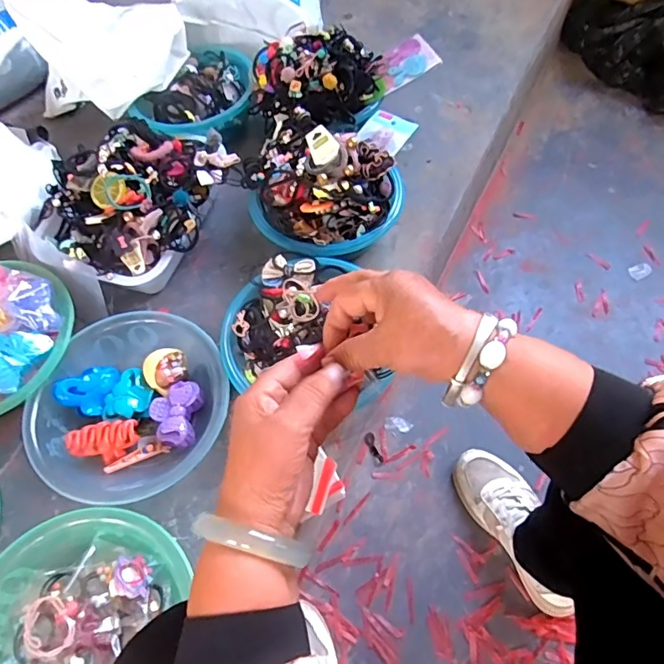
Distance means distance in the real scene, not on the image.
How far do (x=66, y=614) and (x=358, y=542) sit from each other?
0.396 meters

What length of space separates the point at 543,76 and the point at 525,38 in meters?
0.272

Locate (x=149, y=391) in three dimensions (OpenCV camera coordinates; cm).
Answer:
(-23.6, 7.8, 65.2)

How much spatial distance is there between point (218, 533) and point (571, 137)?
4.024 feet

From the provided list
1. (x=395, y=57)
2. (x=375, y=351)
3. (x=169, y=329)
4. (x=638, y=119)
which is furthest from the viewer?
(x=638, y=119)

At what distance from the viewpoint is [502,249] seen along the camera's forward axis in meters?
1.032

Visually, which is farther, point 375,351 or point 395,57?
point 395,57

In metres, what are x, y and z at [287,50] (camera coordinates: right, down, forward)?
(-0.071, -0.444, 0.796)

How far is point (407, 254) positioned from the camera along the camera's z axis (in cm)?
79.2

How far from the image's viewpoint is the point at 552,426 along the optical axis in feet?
0.940

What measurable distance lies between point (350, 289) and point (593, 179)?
1.003m

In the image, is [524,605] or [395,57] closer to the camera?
[524,605]

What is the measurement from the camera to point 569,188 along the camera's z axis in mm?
1100

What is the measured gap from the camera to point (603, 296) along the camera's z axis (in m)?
0.966

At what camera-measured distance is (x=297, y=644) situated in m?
0.307

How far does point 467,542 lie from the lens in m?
0.754

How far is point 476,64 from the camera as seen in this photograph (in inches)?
40.70

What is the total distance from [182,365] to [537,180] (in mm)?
884

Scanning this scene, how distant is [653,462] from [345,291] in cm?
20.1

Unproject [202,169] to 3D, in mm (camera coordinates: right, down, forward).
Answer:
(-190, -238, 739)

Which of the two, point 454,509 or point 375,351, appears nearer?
point 375,351

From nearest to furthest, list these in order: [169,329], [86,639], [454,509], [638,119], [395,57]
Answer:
1. [86,639]
2. [169,329]
3. [454,509]
4. [395,57]
5. [638,119]

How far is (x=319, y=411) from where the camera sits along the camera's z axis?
1.023ft
